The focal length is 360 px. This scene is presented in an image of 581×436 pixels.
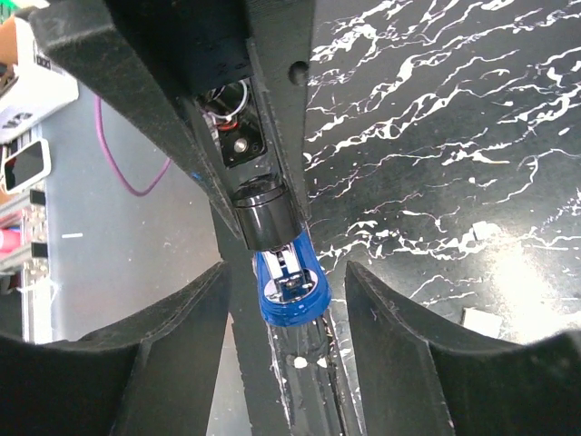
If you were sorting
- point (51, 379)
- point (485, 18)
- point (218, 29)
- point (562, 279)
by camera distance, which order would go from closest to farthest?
point (51, 379), point (218, 29), point (562, 279), point (485, 18)

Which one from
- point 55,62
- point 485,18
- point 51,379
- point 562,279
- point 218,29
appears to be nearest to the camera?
point 51,379

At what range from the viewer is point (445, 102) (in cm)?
40.8

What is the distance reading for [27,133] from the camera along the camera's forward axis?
2.522ft

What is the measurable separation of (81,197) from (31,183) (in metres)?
0.156

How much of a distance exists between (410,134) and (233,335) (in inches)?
13.38

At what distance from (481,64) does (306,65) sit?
1.193ft

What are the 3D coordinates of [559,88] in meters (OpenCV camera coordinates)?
(0.277, -0.137, 0.362)

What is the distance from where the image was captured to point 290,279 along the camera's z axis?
0.168m

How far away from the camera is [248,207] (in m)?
0.157

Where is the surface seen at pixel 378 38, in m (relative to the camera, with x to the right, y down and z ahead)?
(0.112, -0.235, 0.454)

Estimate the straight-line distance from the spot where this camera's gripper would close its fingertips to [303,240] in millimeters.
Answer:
23

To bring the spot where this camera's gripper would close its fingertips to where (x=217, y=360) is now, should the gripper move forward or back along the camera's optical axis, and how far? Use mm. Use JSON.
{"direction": "back", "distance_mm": 28}

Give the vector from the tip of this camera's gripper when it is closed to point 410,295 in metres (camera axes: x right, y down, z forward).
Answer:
(0.134, 0.062, 0.242)

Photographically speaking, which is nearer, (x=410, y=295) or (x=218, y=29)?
(x=218, y=29)

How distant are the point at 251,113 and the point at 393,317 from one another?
1.541ft

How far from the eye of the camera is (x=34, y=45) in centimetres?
65.3

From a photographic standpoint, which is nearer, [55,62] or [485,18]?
[55,62]

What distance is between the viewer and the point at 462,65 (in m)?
0.406

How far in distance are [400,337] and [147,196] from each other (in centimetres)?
57.3

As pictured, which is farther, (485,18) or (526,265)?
(485,18)

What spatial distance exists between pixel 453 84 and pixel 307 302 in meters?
0.357

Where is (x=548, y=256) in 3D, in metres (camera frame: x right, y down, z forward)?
(0.252, 0.034, 0.344)

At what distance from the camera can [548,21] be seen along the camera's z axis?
37.6cm

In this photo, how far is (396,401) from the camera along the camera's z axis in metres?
0.079

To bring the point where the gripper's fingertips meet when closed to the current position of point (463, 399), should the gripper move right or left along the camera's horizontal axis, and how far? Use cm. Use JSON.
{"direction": "right", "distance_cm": 2.8}

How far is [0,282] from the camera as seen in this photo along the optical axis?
2.383 feet
